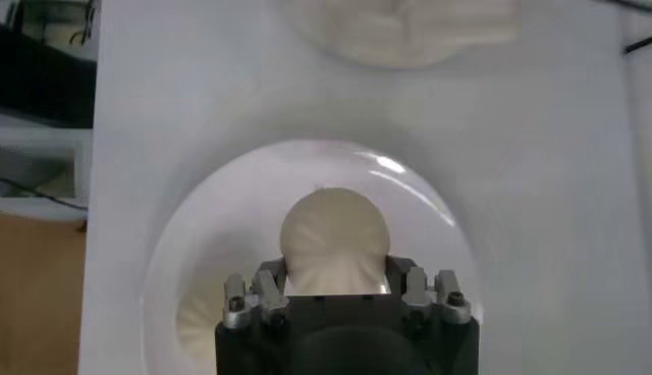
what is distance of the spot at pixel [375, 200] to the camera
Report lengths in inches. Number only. 13.5
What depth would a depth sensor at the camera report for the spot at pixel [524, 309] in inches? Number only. 14.0
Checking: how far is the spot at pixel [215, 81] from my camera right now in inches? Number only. 13.8
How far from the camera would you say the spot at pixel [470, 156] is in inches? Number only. 14.6
